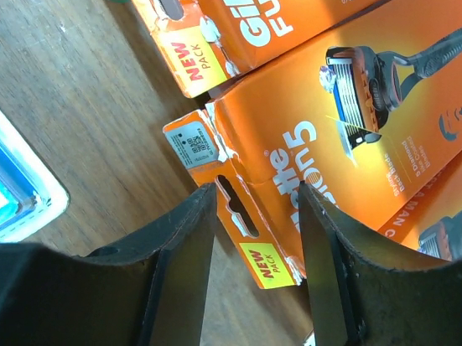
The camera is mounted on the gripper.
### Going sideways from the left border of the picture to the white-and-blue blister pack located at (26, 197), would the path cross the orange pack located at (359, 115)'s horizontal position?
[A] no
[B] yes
[A]

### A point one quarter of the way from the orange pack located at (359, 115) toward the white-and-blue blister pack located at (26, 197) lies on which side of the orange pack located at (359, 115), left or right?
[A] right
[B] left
[B]

